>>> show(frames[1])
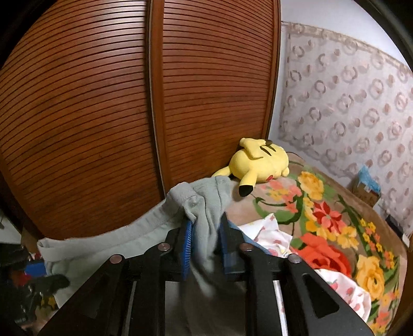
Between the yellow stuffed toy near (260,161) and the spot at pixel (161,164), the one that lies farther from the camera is the yellow stuffed toy near (260,161).
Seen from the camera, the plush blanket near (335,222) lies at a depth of 62.0 cm.
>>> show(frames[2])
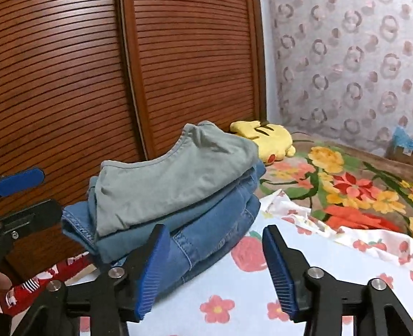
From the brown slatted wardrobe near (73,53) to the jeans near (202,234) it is 66.9 cm.
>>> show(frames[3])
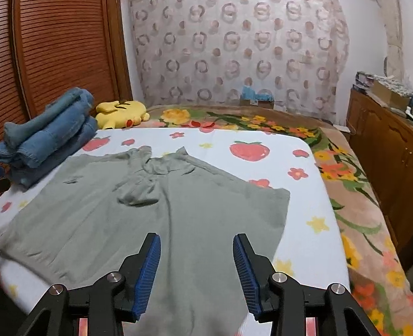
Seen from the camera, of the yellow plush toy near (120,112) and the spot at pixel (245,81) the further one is the spot at pixel (245,81).
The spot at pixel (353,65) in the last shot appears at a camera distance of 145.5 cm.
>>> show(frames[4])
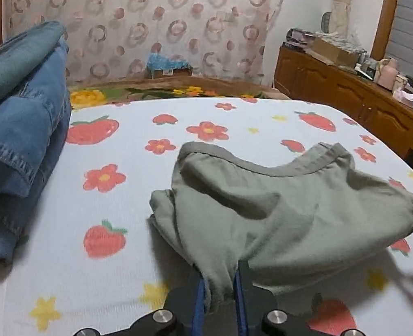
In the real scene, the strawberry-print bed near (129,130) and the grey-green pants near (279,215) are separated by 23.9 cm, point to point.
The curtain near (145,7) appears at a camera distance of 162.0 cm.
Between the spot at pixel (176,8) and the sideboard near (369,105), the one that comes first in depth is the sideboard near (369,105).
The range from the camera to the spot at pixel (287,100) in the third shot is 187.6 cm.
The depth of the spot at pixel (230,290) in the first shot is 9.4 cm.
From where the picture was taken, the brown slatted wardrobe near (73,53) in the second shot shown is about 54.7 cm away.
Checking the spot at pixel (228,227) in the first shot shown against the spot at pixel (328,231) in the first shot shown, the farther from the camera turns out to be the spot at pixel (328,231) in the first shot shown.
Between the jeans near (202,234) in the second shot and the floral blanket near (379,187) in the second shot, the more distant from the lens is the floral blanket.
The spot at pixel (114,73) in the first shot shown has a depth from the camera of 37.7 cm.
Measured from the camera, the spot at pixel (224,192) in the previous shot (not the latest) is 27.4 cm away.
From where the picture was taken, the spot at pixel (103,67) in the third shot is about 112.3 cm away.
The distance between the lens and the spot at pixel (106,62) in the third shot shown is 114.2 cm.
